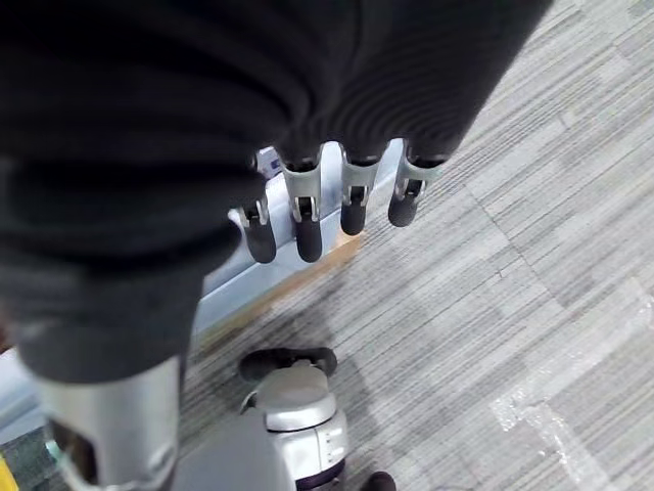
Prompt: Could you figure out which of the point at (367, 120) and the point at (599, 297) is farther away?
a: the point at (599, 297)
b: the point at (367, 120)
Response: a

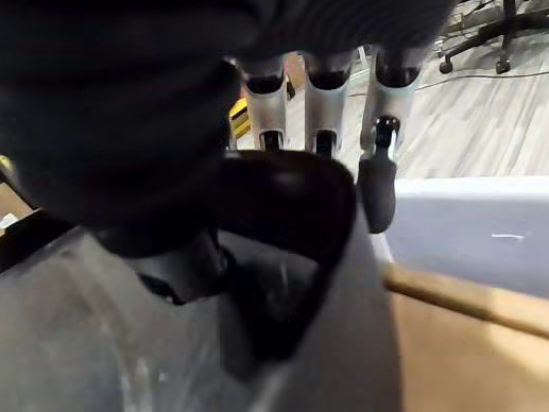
Prompt: Could you figure out which of the point at (170, 138) and the point at (365, 245) is farther away?
a: the point at (170, 138)
b: the point at (365, 245)
Response: b

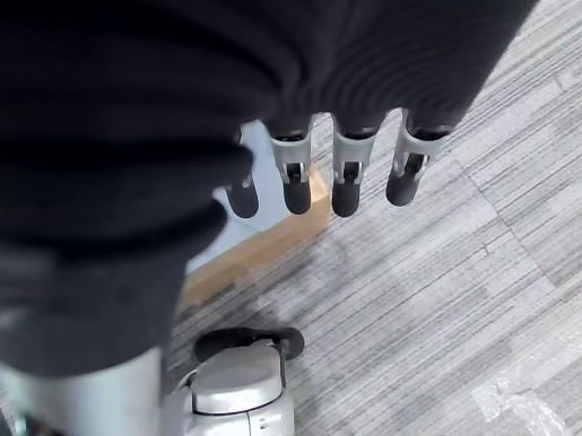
Prompt: Could you figure out which of the point at (361, 310) and the point at (474, 48) is farther away?
a: the point at (361, 310)
b: the point at (474, 48)
Response: a

